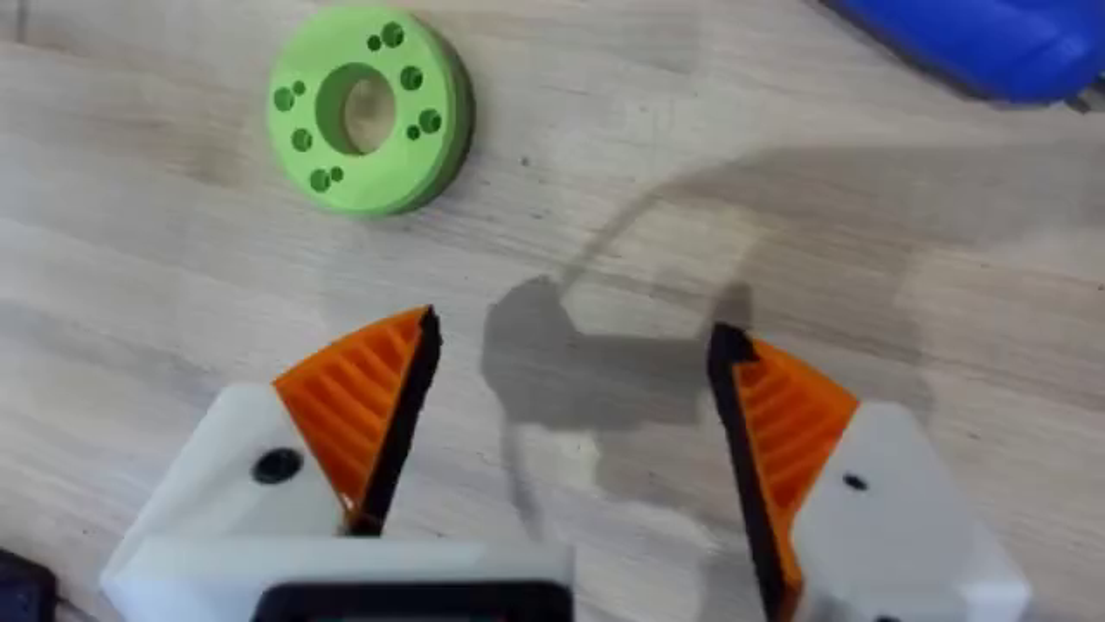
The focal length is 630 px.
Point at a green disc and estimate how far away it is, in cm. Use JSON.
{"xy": [370, 92], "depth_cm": 28.2}
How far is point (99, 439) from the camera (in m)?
0.347
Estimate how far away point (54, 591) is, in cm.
36.7
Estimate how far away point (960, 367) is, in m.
0.241
